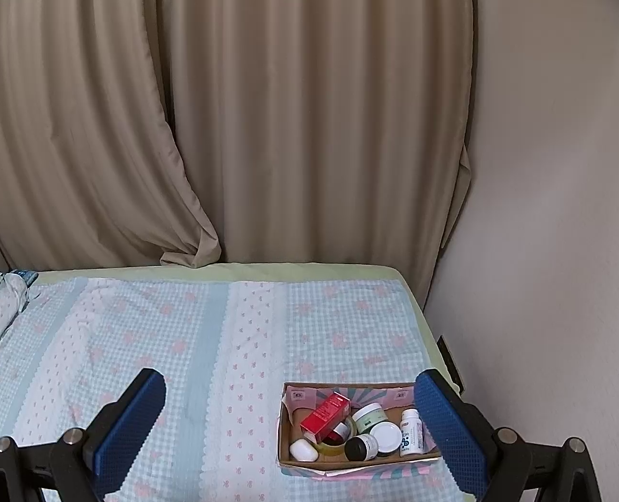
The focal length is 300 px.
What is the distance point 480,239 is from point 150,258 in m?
1.18

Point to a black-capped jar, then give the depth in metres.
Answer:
(362, 446), 0.429 metres

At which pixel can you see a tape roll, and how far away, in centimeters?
(335,445), 47.3 centimeters

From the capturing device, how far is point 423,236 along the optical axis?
99.1 centimetres

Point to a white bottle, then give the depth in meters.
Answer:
(412, 433), 0.470 meters

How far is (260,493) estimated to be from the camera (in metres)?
0.40

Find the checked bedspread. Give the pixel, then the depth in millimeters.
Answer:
(172, 354), 663 millimeters

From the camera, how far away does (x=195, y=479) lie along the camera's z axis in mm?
407

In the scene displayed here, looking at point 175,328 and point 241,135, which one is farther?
point 241,135

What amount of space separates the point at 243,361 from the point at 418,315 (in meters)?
0.52

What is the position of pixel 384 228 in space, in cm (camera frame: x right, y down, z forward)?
(27.4, -8.6, 104.1)

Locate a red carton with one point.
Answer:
(326,412)

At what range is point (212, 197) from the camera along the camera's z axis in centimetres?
92.9

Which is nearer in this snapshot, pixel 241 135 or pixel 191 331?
pixel 191 331

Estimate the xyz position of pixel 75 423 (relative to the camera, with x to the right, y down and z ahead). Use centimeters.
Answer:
(-56.1, 39.6, 43.8)

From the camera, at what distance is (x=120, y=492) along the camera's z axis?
13.30 inches

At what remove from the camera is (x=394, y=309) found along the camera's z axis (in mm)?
824

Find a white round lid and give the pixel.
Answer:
(386, 436)

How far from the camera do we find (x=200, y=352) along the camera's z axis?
67.8 cm

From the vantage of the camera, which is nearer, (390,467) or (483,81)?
(390,467)

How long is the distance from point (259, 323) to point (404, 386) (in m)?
0.42

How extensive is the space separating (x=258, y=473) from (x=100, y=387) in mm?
460

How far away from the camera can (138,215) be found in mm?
885
